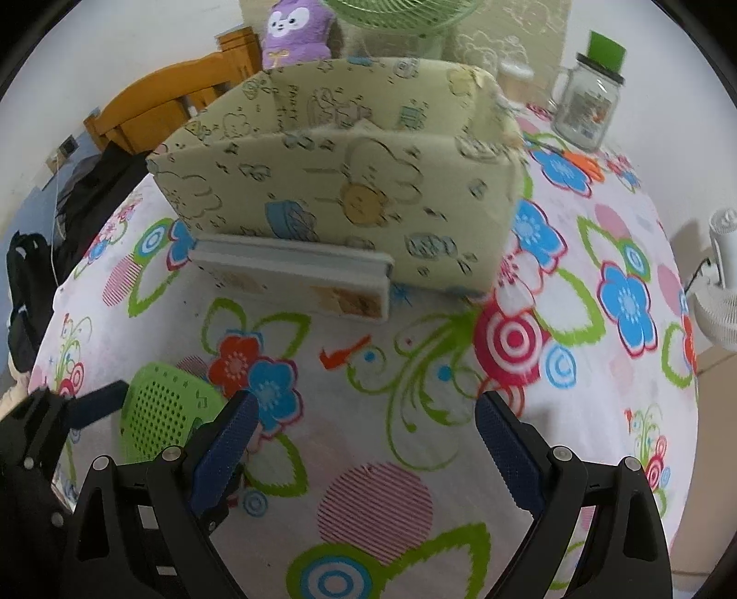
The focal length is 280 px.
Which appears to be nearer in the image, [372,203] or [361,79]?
[372,203]

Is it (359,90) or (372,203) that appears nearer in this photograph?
(372,203)

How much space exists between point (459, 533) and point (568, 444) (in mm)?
80

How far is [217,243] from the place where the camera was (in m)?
0.14

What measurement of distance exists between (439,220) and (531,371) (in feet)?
0.34

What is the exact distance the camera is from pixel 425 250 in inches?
5.13

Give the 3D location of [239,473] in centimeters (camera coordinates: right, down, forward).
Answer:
(-6.7, 8.3, 12.2)

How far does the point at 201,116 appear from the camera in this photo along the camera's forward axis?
0.434 feet

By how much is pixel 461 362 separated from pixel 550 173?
0.24 m

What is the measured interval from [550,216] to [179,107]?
0.88m

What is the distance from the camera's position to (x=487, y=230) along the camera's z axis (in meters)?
0.11

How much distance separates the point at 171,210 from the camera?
0.761ft

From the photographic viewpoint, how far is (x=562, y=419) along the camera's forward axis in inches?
5.06

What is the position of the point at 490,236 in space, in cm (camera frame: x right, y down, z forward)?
(5.3, -3.4, 10.9)

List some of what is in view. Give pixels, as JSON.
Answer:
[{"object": "purple plush toy", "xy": [297, 30]}, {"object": "green fan", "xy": [400, 14]}, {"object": "green lid", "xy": [607, 53]}]

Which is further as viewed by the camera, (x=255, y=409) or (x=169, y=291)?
(x=169, y=291)

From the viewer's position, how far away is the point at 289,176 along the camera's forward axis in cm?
10.6

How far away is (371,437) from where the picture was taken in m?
0.14
